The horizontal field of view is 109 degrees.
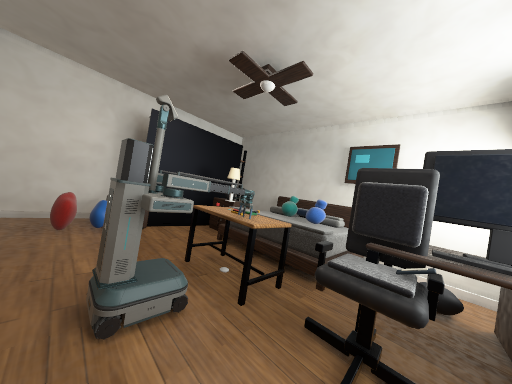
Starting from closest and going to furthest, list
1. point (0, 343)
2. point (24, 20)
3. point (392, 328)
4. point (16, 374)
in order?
point (16, 374)
point (0, 343)
point (392, 328)
point (24, 20)

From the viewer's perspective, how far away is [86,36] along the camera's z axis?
8.260 ft

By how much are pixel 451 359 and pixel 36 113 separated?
18.731 ft

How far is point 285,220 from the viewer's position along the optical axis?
2632 mm

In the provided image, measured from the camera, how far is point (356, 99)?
2.954 m

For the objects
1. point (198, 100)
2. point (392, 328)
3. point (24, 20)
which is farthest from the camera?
point (198, 100)

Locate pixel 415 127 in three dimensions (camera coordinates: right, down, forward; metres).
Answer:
(2.651, -1.072, 3.076)

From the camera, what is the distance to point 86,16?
218.1cm

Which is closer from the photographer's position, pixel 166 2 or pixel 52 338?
pixel 52 338

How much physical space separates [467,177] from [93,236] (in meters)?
4.059

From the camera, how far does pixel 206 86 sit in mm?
3292

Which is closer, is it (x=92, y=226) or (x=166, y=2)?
(x=166, y=2)

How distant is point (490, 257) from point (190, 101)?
15.457ft

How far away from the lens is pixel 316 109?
3.471 metres

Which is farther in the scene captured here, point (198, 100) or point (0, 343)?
point (198, 100)

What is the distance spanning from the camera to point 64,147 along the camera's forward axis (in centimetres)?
319.7

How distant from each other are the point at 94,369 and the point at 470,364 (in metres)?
2.379

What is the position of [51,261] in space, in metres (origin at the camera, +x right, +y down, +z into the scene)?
(-1.966, 0.668, 1.780)

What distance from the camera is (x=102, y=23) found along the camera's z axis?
2247 millimetres

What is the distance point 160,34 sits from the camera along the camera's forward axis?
2272 mm

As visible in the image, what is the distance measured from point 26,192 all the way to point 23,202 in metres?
0.163

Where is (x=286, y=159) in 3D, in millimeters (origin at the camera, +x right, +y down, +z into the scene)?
(786, -837, 4768)

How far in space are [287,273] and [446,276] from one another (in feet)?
7.641
